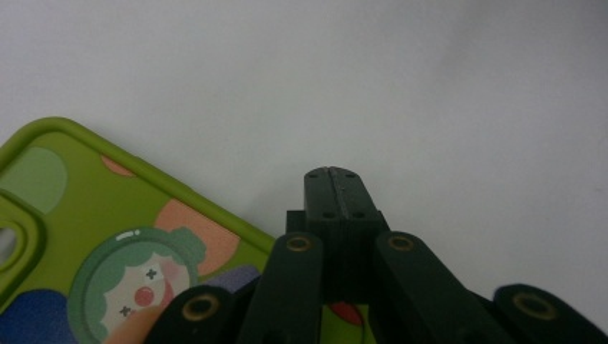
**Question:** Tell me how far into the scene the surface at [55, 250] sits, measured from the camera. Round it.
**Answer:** 0.11 meters.

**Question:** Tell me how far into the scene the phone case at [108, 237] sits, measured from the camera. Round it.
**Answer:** 0.11 meters.

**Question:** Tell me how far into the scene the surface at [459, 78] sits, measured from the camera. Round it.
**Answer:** 0.15 meters.

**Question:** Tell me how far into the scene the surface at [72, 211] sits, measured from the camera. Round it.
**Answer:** 0.11 meters.

